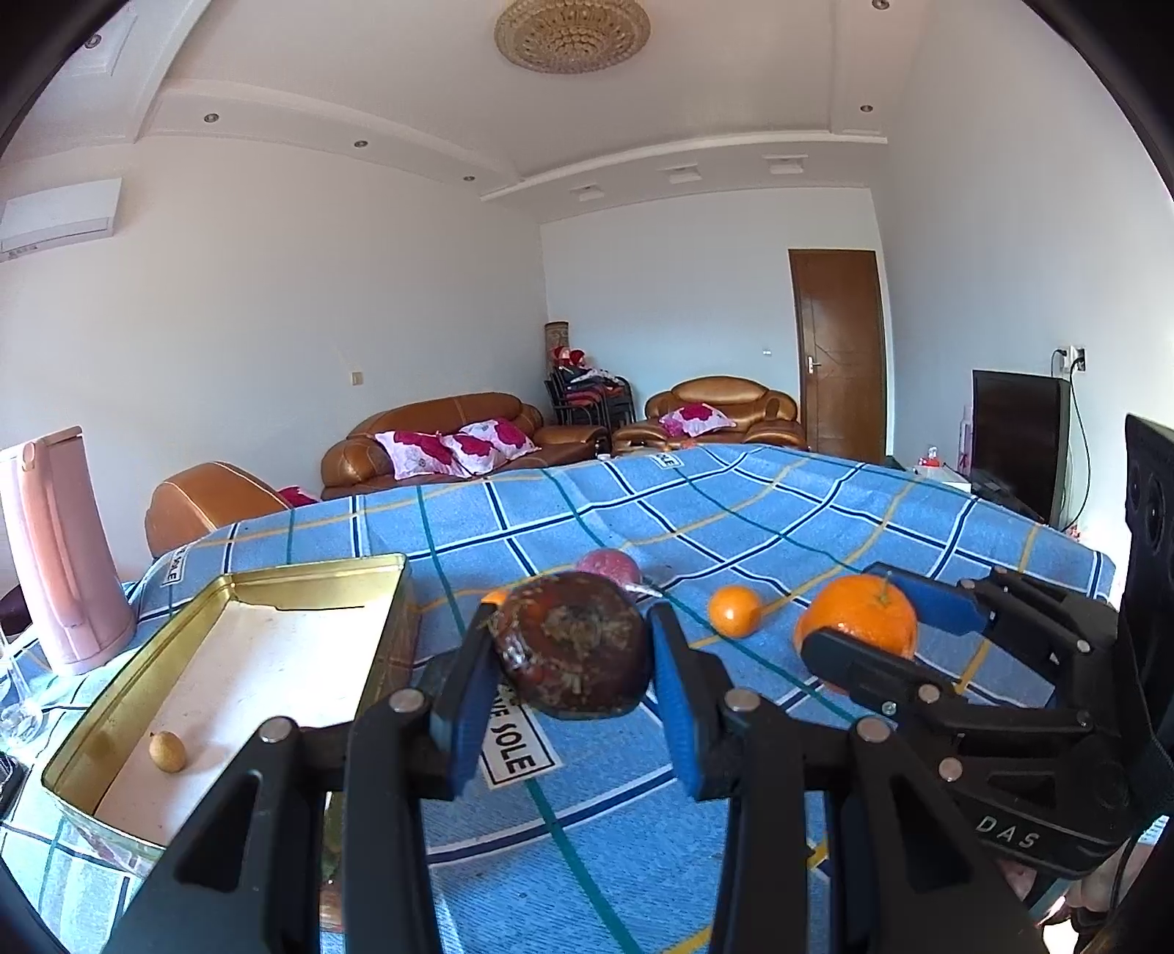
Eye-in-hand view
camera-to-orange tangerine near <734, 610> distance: 26.8 centimeters.
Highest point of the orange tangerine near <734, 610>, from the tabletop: 2.6 centimeters.
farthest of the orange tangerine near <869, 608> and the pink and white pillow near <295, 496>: The pink and white pillow.
